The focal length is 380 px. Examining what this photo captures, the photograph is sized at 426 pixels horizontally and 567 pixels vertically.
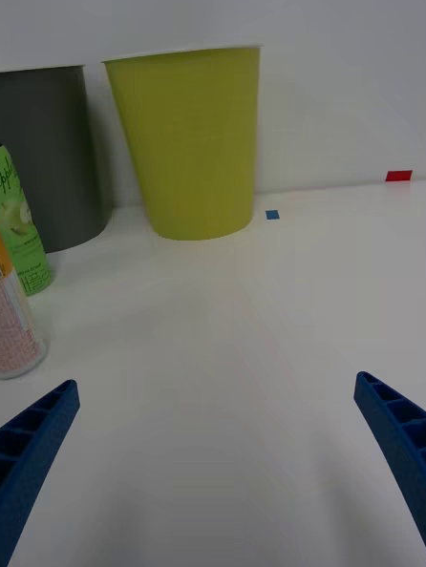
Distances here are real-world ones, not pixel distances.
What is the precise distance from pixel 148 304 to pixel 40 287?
0.141m

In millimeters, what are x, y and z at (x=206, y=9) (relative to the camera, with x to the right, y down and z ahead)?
(-9, -401, 536)

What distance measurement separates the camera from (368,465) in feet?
0.736

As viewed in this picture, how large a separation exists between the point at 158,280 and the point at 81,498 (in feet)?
0.839

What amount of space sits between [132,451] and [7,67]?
1.977ft

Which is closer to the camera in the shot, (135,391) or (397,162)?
(135,391)

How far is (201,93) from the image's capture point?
1.390ft

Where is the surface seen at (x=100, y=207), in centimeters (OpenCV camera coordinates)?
(-17.7, -12.0, 59.1)

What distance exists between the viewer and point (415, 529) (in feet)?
0.633

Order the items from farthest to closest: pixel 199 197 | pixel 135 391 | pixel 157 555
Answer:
pixel 199 197, pixel 135 391, pixel 157 555

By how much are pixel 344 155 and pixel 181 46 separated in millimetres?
324

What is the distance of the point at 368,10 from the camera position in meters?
0.538

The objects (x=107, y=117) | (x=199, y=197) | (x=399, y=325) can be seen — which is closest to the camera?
(x=399, y=325)

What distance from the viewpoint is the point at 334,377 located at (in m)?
0.287

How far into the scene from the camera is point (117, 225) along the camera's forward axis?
0.609 meters

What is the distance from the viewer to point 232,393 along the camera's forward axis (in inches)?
11.13

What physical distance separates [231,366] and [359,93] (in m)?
0.527

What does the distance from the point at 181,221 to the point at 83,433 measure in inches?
12.60

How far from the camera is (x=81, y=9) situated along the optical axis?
0.534 metres

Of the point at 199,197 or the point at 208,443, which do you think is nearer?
the point at 208,443

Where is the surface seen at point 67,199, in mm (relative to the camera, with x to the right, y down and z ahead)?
(-203, -116, 520)

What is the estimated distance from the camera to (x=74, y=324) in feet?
1.248

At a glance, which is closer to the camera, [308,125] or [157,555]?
[157,555]
